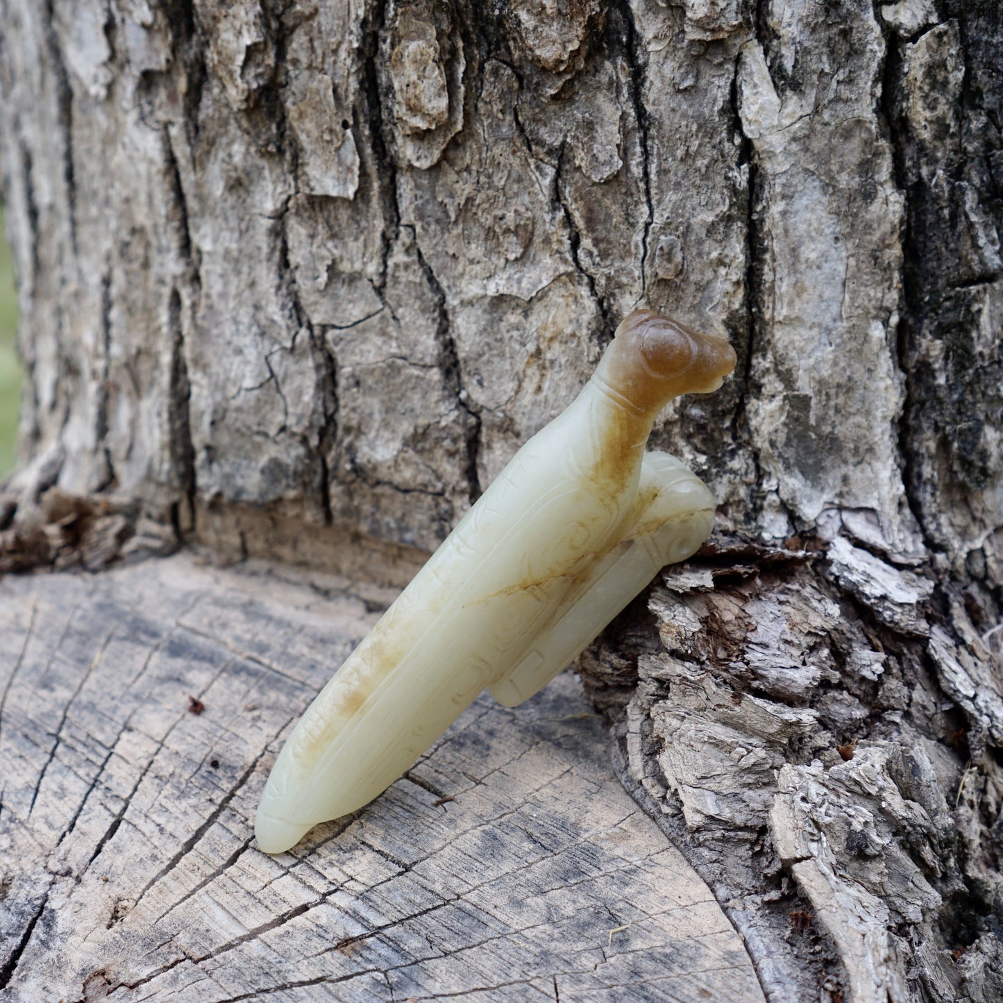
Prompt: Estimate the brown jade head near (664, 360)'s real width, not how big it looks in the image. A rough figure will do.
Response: 2 cm

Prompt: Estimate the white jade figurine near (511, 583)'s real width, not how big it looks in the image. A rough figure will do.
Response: 3 cm

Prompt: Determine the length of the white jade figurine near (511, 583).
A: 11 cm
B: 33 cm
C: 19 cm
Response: A

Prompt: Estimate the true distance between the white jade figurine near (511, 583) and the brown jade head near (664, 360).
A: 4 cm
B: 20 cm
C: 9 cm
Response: A

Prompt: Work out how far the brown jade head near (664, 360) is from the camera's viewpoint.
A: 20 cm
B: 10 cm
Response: A

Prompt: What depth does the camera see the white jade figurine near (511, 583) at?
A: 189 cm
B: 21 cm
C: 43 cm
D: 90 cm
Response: B

